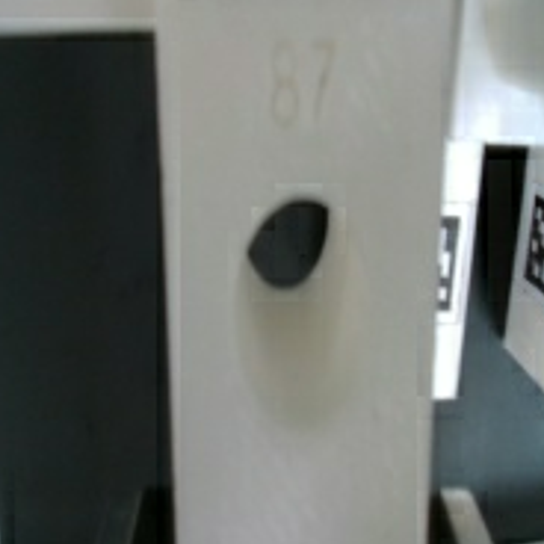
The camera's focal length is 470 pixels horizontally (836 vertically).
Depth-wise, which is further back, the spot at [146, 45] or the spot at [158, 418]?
the spot at [158, 418]
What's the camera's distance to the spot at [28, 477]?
19.7 centimetres
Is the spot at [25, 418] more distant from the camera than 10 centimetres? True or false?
true
